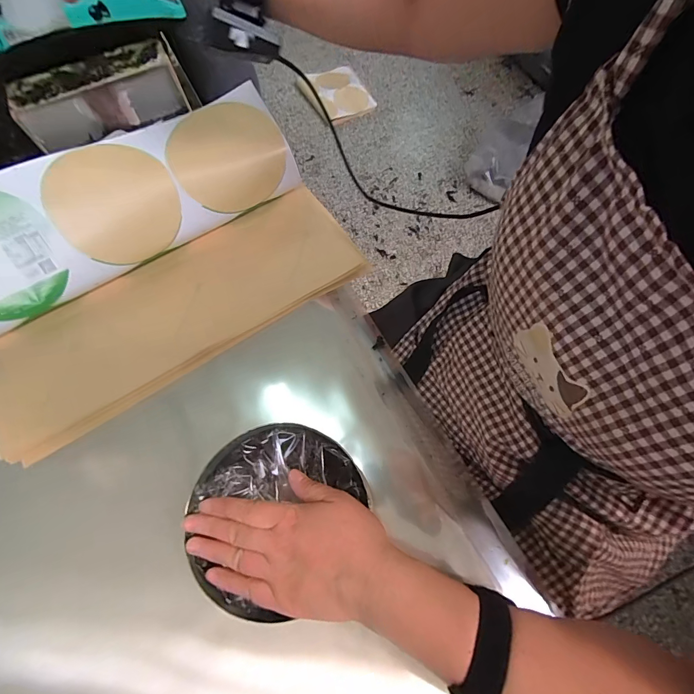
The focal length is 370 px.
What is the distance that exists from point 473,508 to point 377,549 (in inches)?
7.44

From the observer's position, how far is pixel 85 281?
19.38 inches

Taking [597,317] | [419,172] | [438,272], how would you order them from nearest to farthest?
[597,317]
[438,272]
[419,172]

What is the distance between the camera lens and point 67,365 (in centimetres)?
45.3

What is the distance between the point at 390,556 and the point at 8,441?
0.45 metres

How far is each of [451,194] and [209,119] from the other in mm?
1070

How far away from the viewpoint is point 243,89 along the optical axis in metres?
0.51

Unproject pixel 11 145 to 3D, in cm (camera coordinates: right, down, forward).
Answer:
(-59.8, -35.9, 65.2)

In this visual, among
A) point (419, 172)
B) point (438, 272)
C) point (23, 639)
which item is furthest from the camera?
point (419, 172)

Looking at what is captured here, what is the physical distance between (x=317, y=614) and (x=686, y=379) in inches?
11.57

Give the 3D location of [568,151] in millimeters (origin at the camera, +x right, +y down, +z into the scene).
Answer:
(126, -111, 216)

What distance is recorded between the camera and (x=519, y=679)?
230mm

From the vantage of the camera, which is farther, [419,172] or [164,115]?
[419,172]

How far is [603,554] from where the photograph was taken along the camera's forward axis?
0.34m

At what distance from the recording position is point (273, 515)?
32.3 centimetres

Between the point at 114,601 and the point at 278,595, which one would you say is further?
the point at 114,601

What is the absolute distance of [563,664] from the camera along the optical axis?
229mm

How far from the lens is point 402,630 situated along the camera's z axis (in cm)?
26.2

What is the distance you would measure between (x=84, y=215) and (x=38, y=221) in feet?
0.16

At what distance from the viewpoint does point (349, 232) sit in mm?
1328

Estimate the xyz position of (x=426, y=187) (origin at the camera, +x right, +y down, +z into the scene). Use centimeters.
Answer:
(29.6, -59.5, 140.4)

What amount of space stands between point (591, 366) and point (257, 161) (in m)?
0.49

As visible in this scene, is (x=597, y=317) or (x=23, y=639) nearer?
(x=597, y=317)
